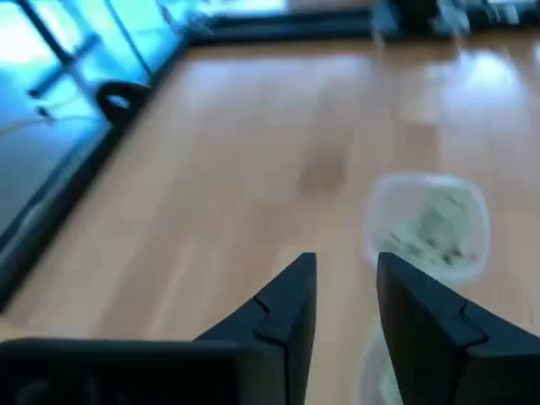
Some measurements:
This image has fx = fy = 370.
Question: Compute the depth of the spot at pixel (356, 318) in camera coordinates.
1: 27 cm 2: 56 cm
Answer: 1

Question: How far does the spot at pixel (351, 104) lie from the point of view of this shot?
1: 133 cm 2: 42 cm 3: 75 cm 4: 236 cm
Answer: 2

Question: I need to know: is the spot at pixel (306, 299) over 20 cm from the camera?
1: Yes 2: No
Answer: 2

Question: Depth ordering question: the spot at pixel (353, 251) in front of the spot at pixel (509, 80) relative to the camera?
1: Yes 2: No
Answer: 1

